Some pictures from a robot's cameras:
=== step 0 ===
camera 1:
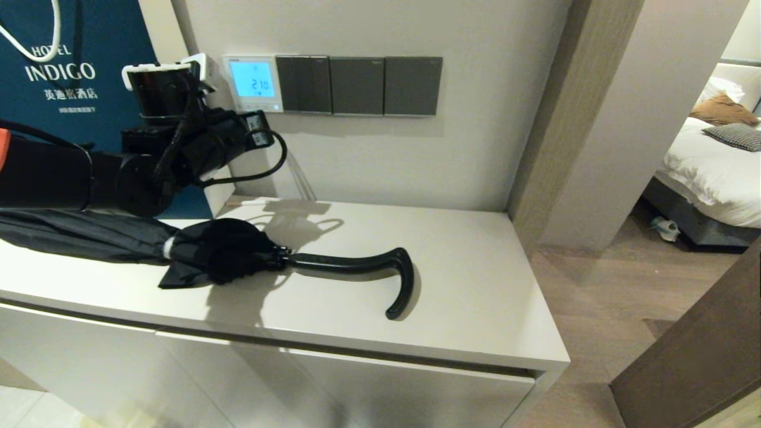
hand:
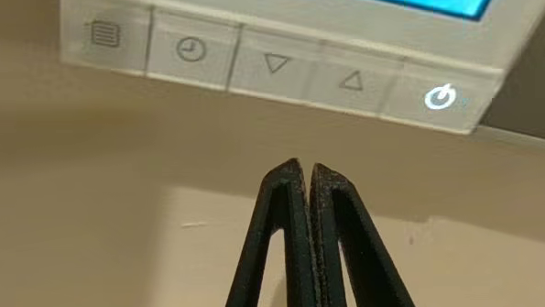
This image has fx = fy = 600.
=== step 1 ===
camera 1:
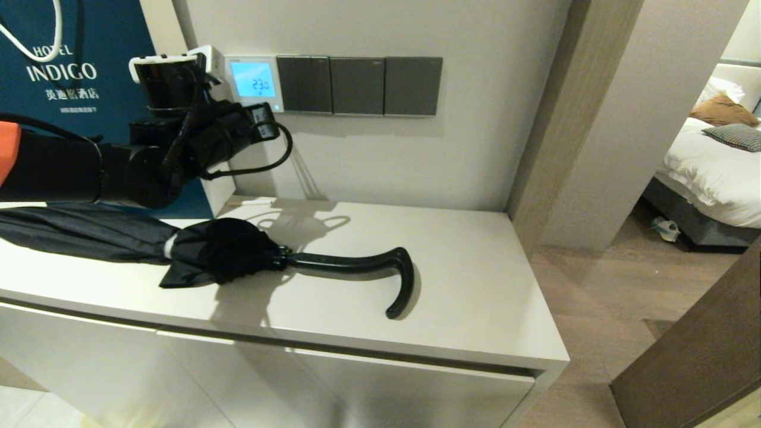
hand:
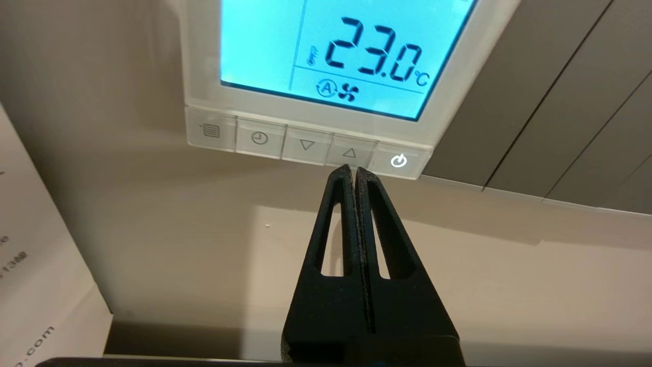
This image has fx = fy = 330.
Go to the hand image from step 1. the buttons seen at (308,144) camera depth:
4 inches.
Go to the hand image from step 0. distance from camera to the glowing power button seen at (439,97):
5 inches.
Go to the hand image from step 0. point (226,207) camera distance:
6 inches.
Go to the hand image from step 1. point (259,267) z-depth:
8 inches.
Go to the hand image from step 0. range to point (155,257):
7 inches.
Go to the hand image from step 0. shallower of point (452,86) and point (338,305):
Point (338,305).
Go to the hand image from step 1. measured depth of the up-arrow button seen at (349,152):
5 inches.
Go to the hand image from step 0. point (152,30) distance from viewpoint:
4 inches.
